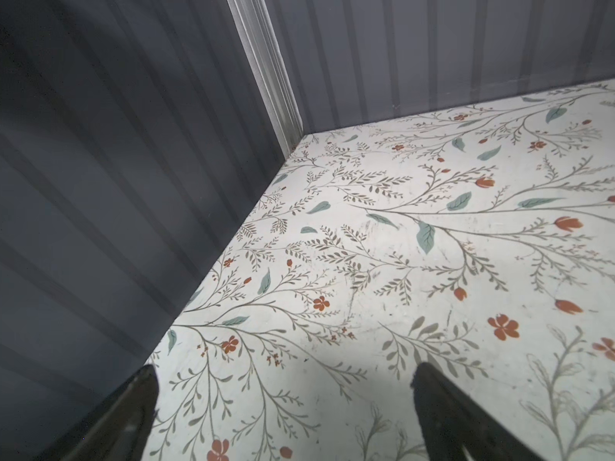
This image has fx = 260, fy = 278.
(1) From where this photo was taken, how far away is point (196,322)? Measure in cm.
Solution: 26.2
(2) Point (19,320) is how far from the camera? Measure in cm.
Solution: 20.5
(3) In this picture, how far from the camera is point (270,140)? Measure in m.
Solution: 0.520
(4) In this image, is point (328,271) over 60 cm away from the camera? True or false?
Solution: false
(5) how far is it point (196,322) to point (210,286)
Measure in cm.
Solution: 4.3
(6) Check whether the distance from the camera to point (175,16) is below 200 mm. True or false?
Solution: false
